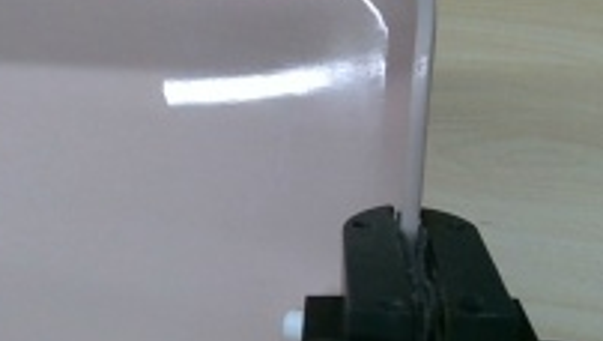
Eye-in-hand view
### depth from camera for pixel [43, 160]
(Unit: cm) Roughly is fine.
Maybe 19 cm.

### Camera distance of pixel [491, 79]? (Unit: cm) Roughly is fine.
Close to 30 cm.

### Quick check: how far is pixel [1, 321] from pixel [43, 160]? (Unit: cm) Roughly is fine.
Around 5 cm.

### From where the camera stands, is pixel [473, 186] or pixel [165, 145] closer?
Pixel [165, 145], by the look of it.

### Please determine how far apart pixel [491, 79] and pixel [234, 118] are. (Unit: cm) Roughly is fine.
~17 cm

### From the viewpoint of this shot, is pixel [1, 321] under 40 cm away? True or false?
true

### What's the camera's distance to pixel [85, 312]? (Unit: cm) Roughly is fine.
Its depth is about 19 cm.

